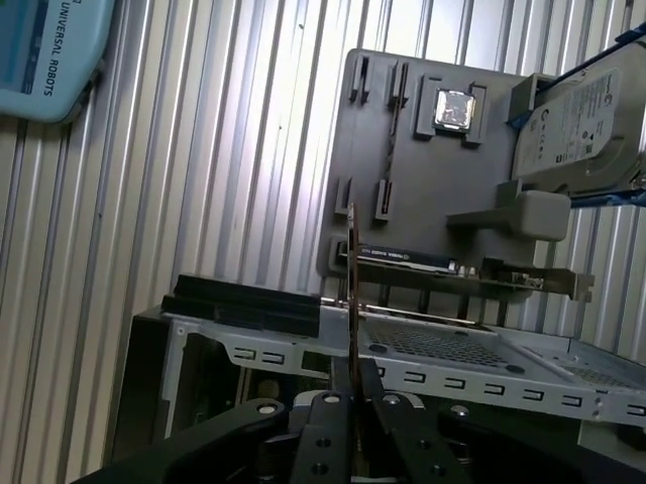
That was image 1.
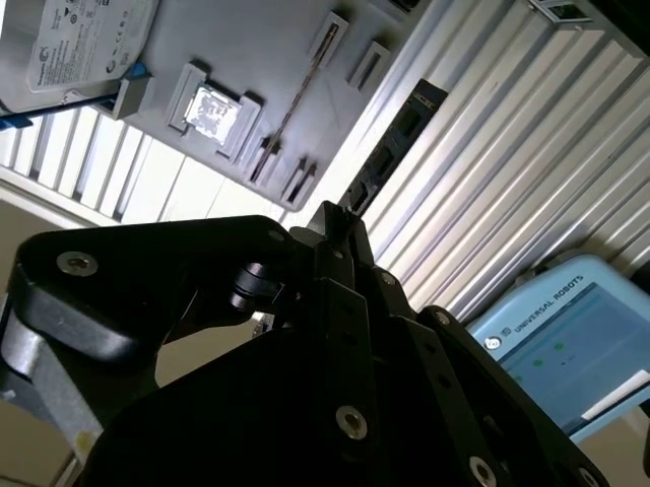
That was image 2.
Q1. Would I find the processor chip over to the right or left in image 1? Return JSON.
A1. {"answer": "right"}

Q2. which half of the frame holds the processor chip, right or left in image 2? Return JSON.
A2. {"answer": "left"}

